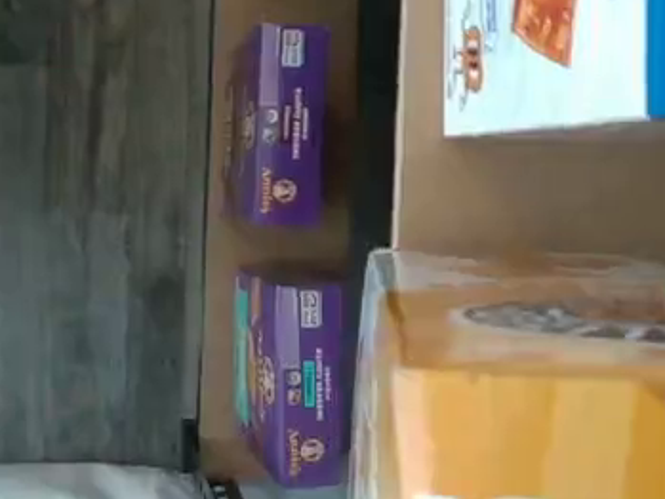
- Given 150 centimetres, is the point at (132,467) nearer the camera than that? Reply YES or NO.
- YES.
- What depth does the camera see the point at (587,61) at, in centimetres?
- Roughly 23.3 centimetres from the viewpoint.
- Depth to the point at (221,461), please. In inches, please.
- It's roughly 39.4 inches from the lens.
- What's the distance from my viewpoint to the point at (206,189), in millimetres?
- Around 1021 millimetres.
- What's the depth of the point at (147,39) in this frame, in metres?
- Maybe 1.036 metres.
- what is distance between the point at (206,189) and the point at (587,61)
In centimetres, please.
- That's roughly 80.6 centimetres.
